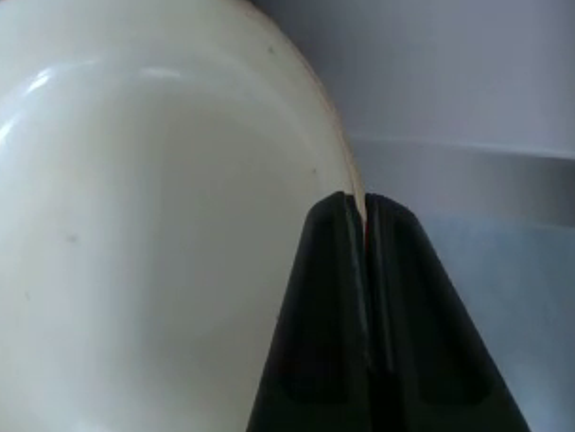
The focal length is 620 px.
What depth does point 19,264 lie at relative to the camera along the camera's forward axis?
0.175 m

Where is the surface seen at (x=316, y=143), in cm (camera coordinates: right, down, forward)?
(0.7, -1.7, 14.6)

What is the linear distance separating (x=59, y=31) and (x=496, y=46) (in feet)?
1.345

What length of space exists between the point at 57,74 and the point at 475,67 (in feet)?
1.305

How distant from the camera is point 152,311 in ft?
0.552

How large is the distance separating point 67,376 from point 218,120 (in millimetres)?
81

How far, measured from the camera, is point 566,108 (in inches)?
18.52

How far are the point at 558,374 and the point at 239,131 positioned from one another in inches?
30.33

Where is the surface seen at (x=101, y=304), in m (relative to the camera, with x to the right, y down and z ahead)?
(-0.051, 0.024, 0.171)

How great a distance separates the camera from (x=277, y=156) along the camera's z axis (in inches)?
6.15

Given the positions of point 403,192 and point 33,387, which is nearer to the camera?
point 33,387

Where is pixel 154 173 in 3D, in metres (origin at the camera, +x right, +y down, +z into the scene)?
(-0.036, -0.011, 0.169)

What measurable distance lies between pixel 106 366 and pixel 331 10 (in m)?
0.443

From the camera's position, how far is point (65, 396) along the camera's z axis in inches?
6.67

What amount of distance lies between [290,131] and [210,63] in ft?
0.092

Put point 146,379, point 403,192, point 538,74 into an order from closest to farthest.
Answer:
1. point 146,379
2. point 538,74
3. point 403,192

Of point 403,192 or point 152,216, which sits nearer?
point 152,216

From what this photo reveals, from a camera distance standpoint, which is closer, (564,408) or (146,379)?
(146,379)

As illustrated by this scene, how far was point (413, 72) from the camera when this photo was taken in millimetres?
511

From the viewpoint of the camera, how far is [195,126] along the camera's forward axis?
0.165 m

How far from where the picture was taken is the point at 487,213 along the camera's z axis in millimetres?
758

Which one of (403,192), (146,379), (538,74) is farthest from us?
(403,192)

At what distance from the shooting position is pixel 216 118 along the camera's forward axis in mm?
163
